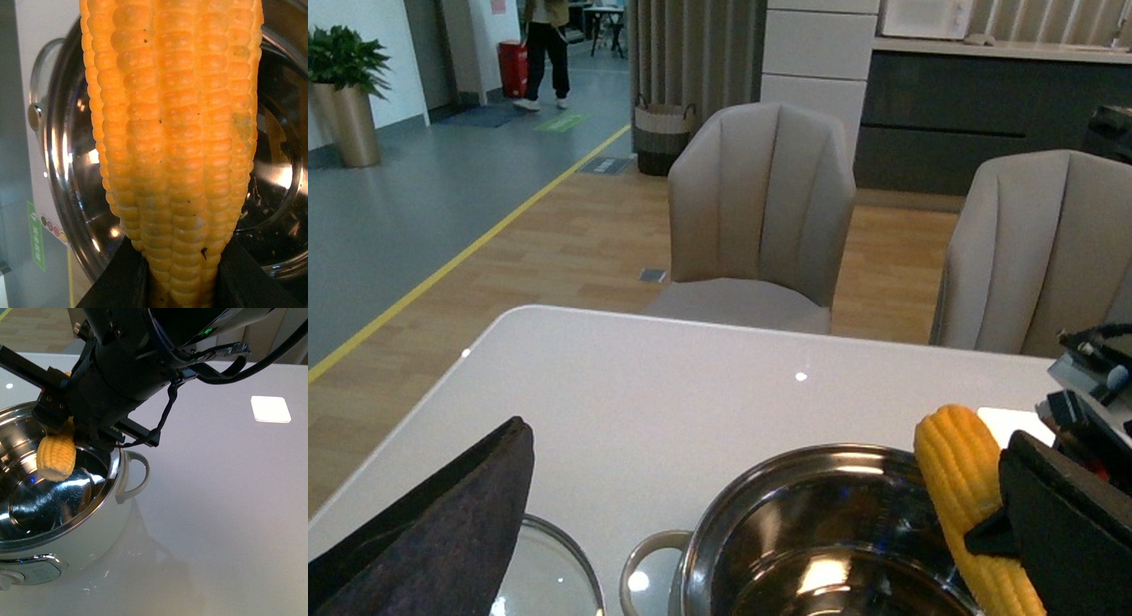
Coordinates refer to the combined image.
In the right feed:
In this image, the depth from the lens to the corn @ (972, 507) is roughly 0.29 metres.
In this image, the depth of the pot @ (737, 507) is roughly 0.36 metres.
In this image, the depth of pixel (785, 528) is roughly 0.38 metres.
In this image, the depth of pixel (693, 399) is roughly 0.68 metres.
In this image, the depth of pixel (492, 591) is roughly 0.09 metres.
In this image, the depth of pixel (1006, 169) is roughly 1.11 metres.
